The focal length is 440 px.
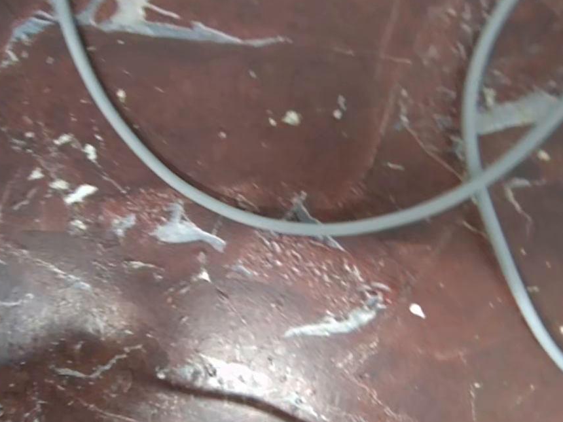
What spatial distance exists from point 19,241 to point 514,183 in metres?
0.172

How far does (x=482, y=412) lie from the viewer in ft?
0.522

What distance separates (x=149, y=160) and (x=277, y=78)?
0.049 meters

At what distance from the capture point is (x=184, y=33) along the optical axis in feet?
0.469

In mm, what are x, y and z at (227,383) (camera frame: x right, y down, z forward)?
(-21, 62, 163)

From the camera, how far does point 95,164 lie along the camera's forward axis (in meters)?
0.152

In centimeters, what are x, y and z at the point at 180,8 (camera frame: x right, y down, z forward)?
(-3.2, -5.9, 14.2)

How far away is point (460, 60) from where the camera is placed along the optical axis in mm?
140

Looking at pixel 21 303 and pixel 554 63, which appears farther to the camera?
pixel 21 303

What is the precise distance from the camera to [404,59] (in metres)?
0.141

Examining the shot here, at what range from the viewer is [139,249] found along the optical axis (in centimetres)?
15.6

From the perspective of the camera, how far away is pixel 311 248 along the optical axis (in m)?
0.152

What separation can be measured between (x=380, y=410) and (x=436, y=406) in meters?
0.020

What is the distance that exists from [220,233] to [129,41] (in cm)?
6.6

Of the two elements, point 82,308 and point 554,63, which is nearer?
point 554,63

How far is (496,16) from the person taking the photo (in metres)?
0.134

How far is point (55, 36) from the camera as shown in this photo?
14.5 cm

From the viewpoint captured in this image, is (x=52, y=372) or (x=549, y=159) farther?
(x=52, y=372)

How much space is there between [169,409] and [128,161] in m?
0.090

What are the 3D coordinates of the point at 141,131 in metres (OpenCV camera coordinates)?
(-0.047, -0.025, 0.149)

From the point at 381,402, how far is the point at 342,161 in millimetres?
84
